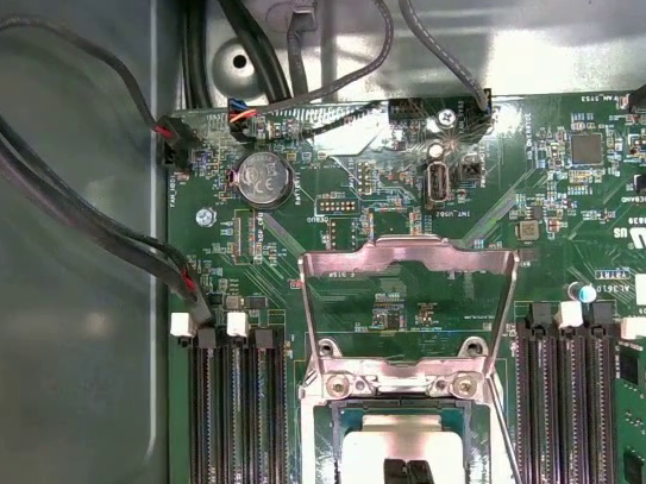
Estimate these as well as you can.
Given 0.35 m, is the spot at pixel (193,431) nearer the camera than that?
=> yep
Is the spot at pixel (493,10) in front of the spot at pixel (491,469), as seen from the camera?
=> nope
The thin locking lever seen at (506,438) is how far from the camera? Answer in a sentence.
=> The distance from the camera to the thin locking lever seen at (506,438) is 0.167 m.
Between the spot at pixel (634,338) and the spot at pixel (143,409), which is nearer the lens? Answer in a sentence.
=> Out of the spot at pixel (143,409) and the spot at pixel (634,338), closest to the camera is the spot at pixel (634,338).
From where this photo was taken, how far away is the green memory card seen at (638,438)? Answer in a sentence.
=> The green memory card seen at (638,438) has a depth from the camera of 0.147 m.
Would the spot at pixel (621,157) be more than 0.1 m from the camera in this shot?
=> yep
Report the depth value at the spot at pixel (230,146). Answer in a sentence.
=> The depth of the spot at pixel (230,146) is 0.189 m.
